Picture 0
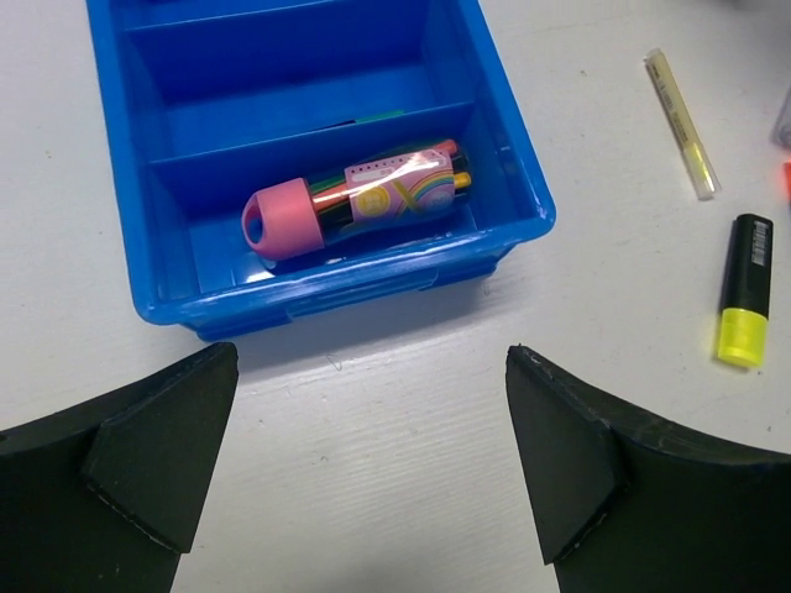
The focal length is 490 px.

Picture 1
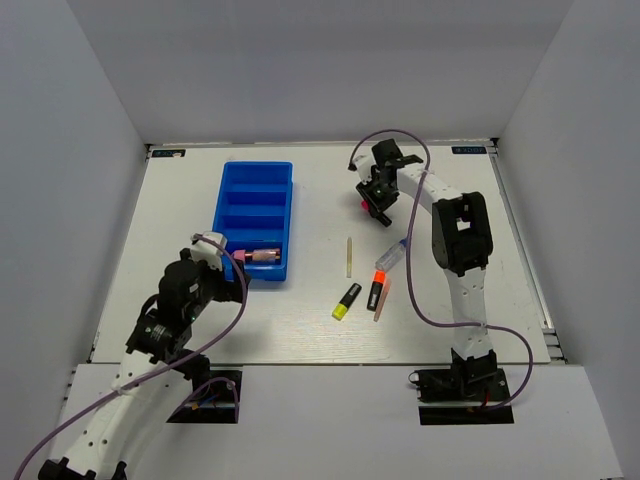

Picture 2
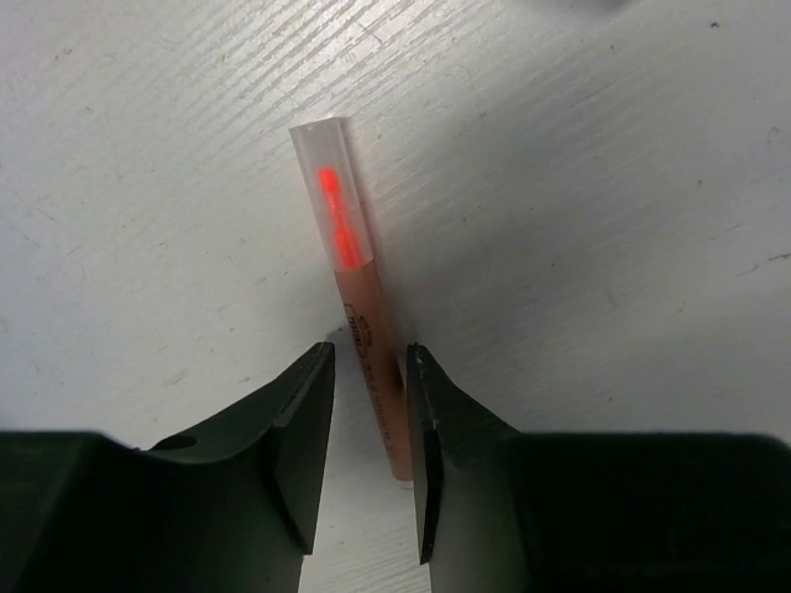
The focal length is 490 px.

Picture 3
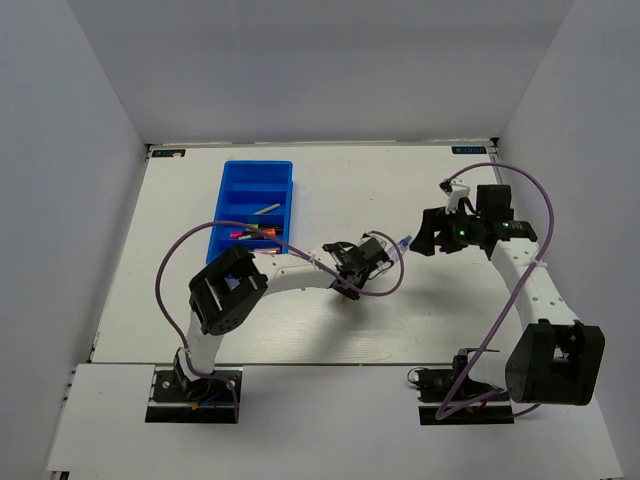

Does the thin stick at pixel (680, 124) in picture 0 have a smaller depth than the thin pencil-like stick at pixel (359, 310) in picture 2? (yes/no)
no
